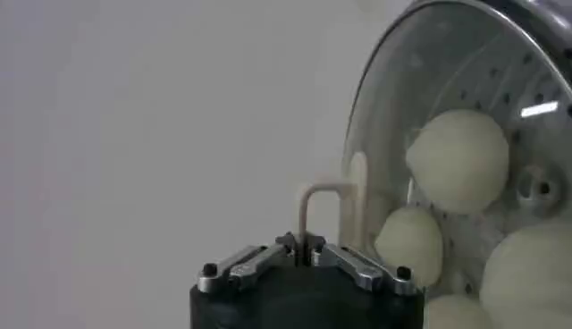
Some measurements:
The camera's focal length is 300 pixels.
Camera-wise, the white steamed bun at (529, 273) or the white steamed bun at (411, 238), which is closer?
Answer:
the white steamed bun at (529, 273)
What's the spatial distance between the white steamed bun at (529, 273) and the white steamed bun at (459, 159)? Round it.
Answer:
around 8 cm
